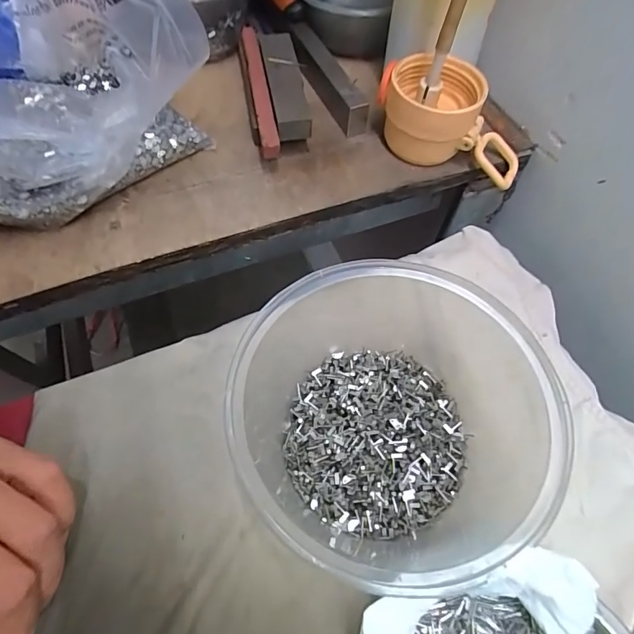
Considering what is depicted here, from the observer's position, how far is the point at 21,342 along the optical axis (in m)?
0.386

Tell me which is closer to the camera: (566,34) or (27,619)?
(27,619)

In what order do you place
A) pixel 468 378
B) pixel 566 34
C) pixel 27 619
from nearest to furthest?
pixel 27 619 < pixel 468 378 < pixel 566 34

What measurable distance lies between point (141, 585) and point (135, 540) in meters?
0.020

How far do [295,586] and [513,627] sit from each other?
0.340ft

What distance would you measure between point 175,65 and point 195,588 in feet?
0.878

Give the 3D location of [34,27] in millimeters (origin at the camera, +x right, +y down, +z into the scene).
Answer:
(-192, -196, 291)

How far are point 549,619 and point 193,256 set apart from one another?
0.268 metres

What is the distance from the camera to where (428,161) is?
312 millimetres

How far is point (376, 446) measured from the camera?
22.5cm

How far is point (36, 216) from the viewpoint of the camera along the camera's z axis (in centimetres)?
26.3

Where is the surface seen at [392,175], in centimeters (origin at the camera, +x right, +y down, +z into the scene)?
(5.5, -10.3, 31.2)

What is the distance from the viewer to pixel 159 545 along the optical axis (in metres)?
0.211

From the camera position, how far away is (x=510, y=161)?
315 mm

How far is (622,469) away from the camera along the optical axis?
0.243 meters

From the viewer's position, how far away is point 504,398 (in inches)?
8.41

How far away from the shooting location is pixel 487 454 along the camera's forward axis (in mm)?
227

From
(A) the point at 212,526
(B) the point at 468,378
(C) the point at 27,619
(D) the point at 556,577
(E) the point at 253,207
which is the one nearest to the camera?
(C) the point at 27,619

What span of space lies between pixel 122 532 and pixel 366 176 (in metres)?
0.264

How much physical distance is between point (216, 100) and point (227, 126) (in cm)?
2.8

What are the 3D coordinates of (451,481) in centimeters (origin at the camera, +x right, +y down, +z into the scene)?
(7.1, 8.6, 22.6)

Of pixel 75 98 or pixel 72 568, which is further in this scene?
pixel 75 98
